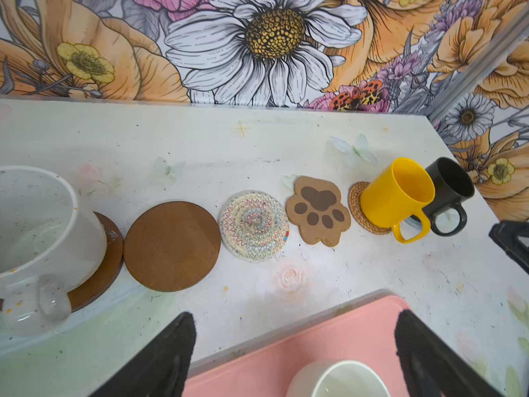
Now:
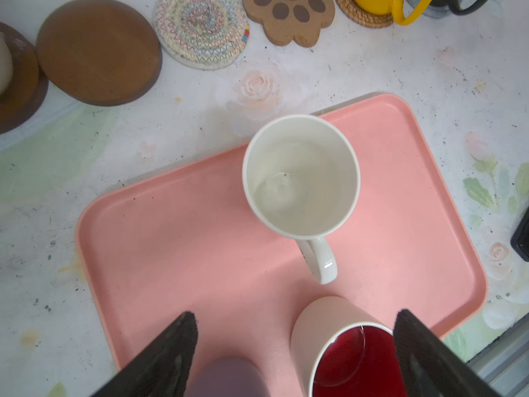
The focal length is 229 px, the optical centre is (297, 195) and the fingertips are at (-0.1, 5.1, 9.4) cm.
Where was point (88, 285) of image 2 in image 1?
out of view
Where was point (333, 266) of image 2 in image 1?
out of view
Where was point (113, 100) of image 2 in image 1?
[174, 289]
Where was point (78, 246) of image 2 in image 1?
out of view
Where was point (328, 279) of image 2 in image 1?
out of view
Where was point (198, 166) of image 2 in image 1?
[235, 363]
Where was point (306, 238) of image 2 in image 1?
out of view
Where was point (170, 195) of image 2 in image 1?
[201, 395]
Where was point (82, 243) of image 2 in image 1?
out of view
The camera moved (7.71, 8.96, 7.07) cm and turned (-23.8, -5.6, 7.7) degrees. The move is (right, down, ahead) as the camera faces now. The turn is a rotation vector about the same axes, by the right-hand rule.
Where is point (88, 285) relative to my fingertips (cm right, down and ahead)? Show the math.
Same point in image 1: out of view, so can't triangulate
Depth ≈ 19.9 cm
Right of the camera ≈ -18.2 cm
Down from the camera ≈ 7.3 cm
Offset = (right, down, depth) - fingertips = (-18.2, 7.3, 19.9) - (-0.1, 5.1, 9.4) = (-18.1, 2.2, 10.5) cm
Between the fingers? no
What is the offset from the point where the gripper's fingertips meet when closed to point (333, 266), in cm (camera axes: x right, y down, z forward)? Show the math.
Same point in image 1: out of view, so can't triangulate
Depth ≈ 16.4 cm
Right of the camera ≈ 2.6 cm
Down from the camera ≈ 4.8 cm
Offset = (right, down, depth) - fingertips = (2.6, 4.8, 16.4) - (-0.1, 5.1, 9.4) = (2.7, -0.3, 7.0) cm
Between the fingers? no
